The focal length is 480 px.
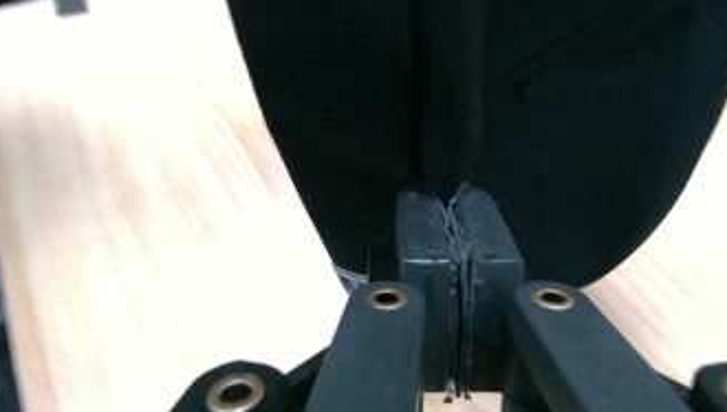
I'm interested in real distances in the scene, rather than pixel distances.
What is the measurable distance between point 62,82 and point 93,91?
0.080ft

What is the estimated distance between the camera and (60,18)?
35.4 cm

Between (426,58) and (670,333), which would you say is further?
(670,333)

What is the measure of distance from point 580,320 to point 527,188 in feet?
0.221

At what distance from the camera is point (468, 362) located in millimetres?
82

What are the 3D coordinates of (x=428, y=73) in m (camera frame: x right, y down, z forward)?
(0.012, -0.024, 0.086)

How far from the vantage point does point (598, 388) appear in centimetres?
5.2

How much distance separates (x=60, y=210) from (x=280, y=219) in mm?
106

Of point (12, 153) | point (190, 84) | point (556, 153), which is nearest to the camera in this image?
point (556, 153)

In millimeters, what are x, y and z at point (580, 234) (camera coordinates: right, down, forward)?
(67, 9, 144)

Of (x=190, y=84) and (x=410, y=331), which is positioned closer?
(x=410, y=331)

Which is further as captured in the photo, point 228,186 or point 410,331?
point 228,186

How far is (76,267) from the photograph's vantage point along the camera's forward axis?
217 mm

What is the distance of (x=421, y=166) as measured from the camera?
10.2cm

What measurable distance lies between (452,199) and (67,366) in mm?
168

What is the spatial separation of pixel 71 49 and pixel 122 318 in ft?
0.719

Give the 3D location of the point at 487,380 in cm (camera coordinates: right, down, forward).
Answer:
(2.2, 3.0, 8.2)

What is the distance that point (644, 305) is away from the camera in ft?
0.631

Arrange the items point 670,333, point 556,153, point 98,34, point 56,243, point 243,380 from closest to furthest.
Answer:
point 243,380 → point 556,153 → point 670,333 → point 56,243 → point 98,34

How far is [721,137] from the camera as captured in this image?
0.832 feet

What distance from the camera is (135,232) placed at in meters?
0.228

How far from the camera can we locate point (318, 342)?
0.190 meters

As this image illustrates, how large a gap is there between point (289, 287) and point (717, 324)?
0.579 ft
